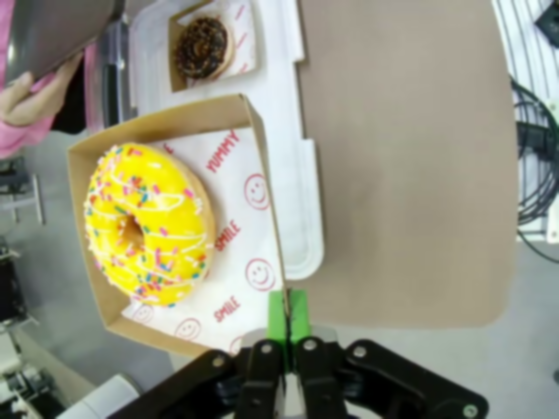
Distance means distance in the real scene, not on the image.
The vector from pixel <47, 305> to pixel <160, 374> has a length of 1.896 metres.
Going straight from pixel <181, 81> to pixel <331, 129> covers 0.233 metres.
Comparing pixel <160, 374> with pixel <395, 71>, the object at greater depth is pixel <160, 374>.
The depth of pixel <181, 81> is 0.424 metres.
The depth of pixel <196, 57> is 0.399 metres.
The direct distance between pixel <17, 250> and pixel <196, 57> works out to 4.165 metres.
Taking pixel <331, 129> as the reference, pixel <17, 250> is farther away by 2.605 metres.
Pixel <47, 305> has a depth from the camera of 2.848 metres.
